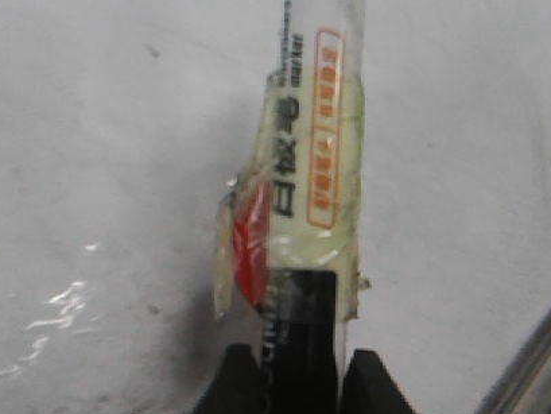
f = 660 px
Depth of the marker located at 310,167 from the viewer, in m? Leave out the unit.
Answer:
0.110
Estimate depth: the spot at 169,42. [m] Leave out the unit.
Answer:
0.165
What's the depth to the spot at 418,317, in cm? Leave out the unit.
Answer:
18.8
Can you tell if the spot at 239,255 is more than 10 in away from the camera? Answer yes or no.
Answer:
no
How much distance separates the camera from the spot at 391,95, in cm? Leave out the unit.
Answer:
20.4
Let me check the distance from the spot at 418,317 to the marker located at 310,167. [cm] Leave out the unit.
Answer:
9.4
